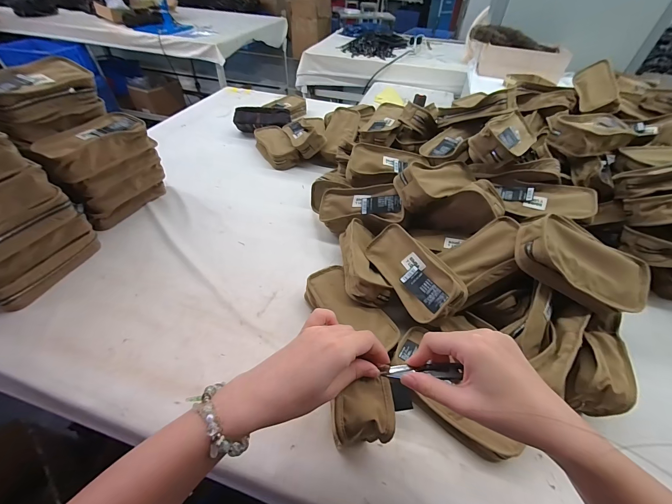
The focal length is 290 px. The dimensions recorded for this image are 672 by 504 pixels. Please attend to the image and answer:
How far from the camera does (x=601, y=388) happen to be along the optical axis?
37.2cm

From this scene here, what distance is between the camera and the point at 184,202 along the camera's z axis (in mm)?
716

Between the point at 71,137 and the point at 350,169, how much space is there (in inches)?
22.01

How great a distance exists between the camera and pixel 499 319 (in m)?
0.47

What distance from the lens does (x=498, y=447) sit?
0.36 metres

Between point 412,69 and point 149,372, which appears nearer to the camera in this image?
point 149,372

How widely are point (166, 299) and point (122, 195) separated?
295 mm

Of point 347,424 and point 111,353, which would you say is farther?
point 111,353

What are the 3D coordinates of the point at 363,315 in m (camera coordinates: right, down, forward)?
(0.045, 0.105, 0.472)

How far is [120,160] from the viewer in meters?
0.60

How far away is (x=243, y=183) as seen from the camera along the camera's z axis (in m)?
0.79

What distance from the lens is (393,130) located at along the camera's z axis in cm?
77.1

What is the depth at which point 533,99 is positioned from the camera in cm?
96.4

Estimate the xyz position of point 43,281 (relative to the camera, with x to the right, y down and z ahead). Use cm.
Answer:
(-54.1, 5.4, 52.6)

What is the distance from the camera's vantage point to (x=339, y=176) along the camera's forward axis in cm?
69.2

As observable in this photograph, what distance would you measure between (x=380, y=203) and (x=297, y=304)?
25.9 cm

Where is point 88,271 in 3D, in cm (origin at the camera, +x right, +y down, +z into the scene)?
(-49.3, 3.9, 56.8)

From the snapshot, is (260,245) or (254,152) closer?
(260,245)

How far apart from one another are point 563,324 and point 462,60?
6.330 feet

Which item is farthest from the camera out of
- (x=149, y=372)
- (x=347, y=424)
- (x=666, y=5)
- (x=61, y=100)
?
(x=666, y=5)

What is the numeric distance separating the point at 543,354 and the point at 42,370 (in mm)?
746

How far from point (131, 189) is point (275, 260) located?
37.5 centimetres

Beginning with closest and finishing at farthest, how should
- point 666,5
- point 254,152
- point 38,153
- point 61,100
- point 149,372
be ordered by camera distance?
point 149,372, point 38,153, point 61,100, point 254,152, point 666,5
